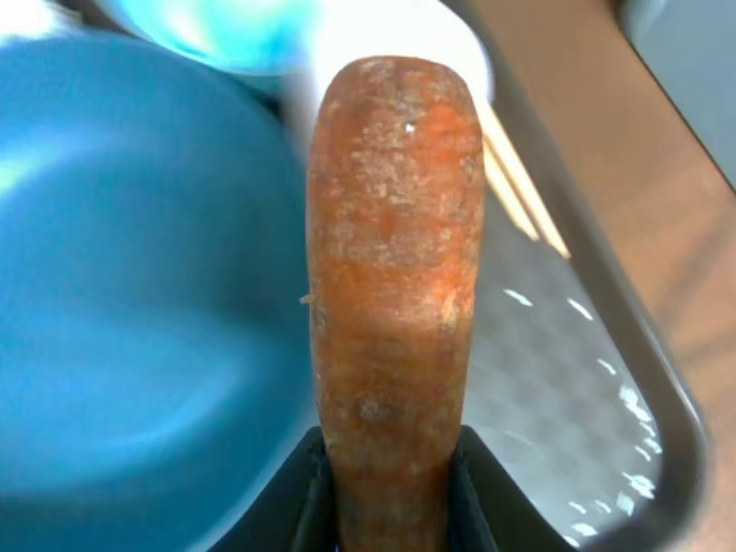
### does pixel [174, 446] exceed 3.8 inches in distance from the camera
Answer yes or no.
Yes

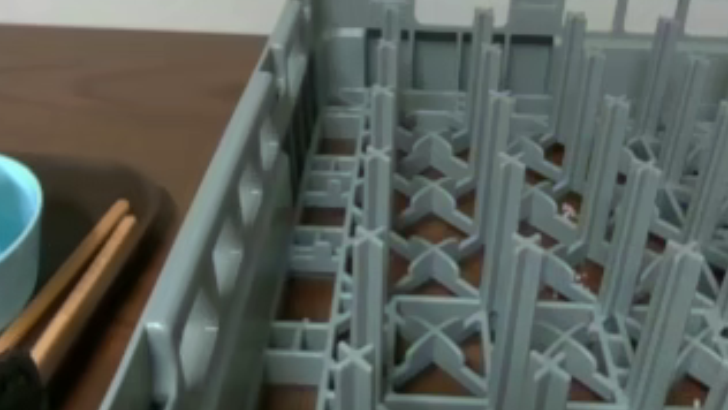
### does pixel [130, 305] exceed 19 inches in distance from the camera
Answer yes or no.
No

